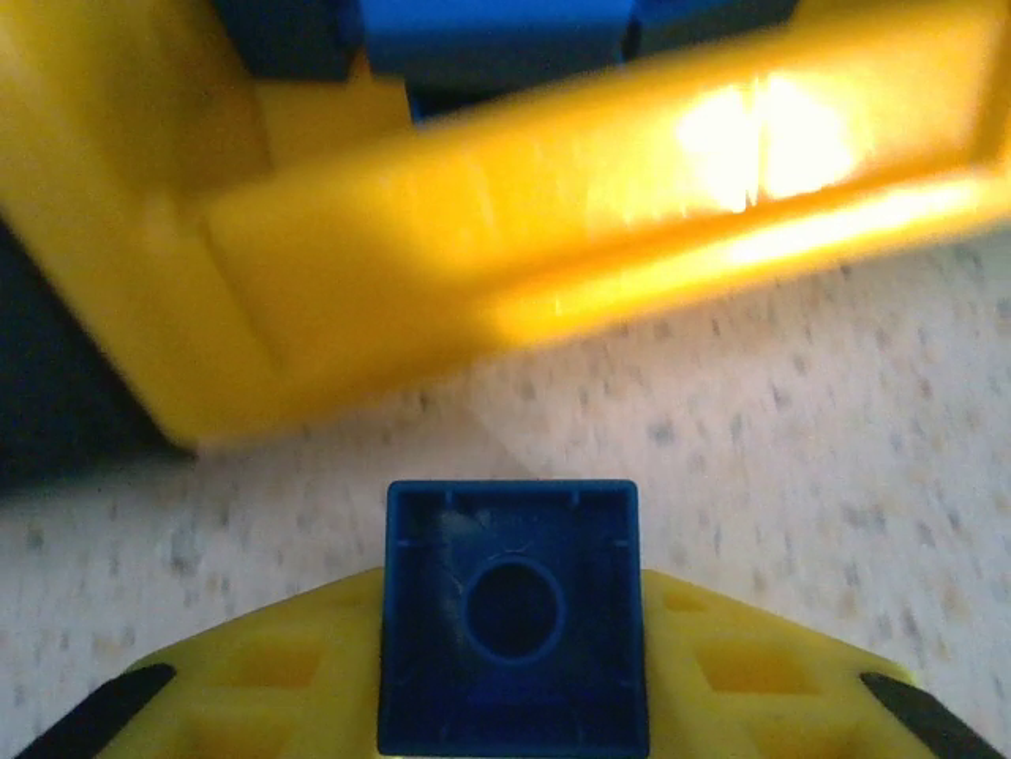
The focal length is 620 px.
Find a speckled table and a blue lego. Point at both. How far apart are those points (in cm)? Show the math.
Speckled table: at (822, 459), depth ≈ 10.0 cm
Blue lego: at (514, 617), depth ≈ 7.5 cm
Difference across the image ≈ 5.3 cm
Depth difference = 10.0 - 7.5 = 2.5 cm
Total distance = √(difference across the image² + depth difference²) = √(5.3² + 2.5²) = 5.9 cm
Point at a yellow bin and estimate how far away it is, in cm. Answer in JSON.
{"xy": [522, 237], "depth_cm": 7.0}
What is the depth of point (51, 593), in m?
0.101
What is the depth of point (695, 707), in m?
0.057
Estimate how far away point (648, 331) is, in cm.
10.7
